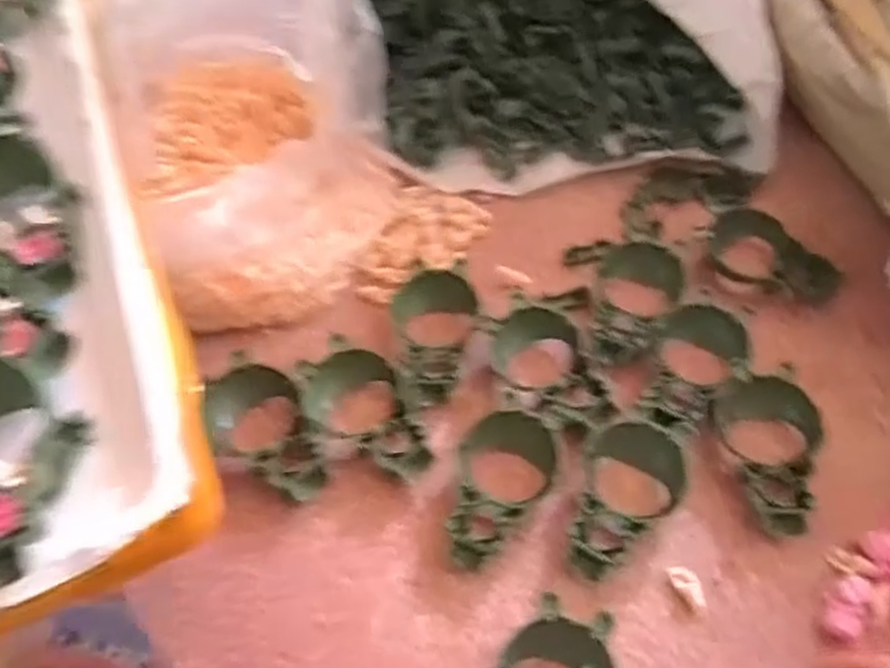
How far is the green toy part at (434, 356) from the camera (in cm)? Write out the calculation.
Edge pixels: (460, 273), (422, 400)
True size: about 8.6 cm
Size in the image = sqrt((460 - 422)^2 + (400 - 273)^2) = 133 px
Focal length: about 770 px
Distance = focal length * true size / size in the image = 770 * 8.6 / 133 = 49.8 cm
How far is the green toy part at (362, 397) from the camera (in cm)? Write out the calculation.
Edge pixels: (298, 367), (428, 467)
True size: about 10.0 cm
Size in the image = sqrt((428 - 298)^2 + (467 - 367)^2) = 164 px
Distance = focal length * true size / size in the image = 770 * 10.0 / 164 = 47.0 cm
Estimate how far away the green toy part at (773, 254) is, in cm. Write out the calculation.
Edge pixels: (706, 231), (840, 284)
True size: about 10.1 cm
Size in the image = sqrt((840 - 706)^2 + (284 - 231)^2) = 144 px
Distance = focal length * true size / size in the image = 770 * 10.1 / 144 = 54.0 cm
